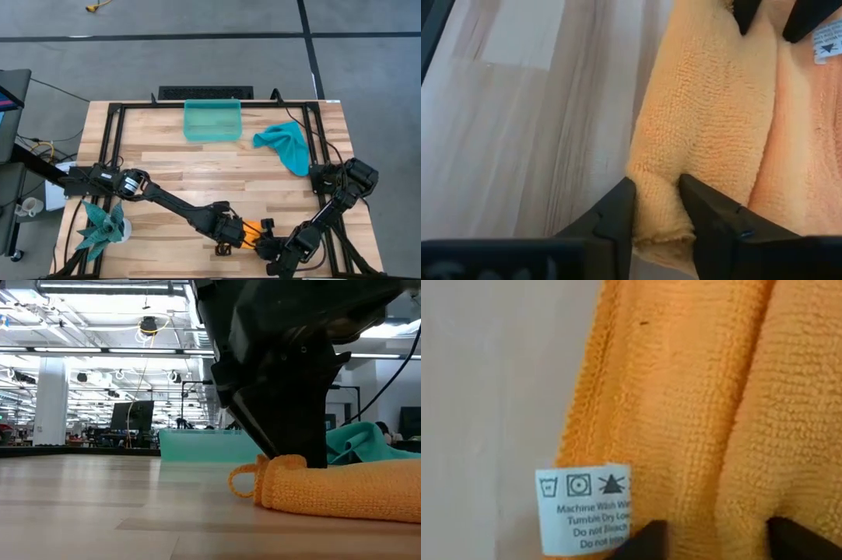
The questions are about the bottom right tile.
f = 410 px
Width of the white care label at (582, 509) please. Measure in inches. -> 1.0 in.
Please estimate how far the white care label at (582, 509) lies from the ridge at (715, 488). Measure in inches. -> 1.5 in.
